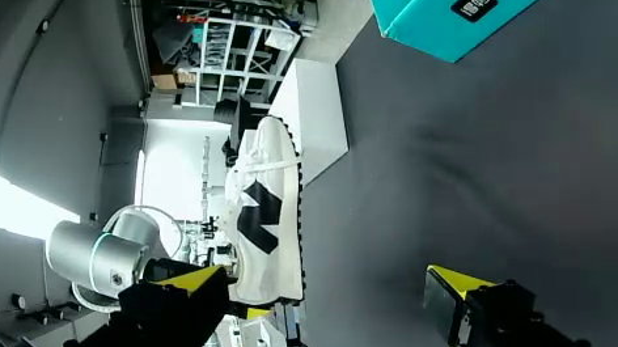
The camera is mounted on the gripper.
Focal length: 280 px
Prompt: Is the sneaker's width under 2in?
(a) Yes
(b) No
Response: (b)

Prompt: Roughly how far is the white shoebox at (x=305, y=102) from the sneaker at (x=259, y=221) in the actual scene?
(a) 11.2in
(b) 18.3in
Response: (b)

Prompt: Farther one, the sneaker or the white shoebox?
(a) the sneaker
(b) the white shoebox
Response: (b)

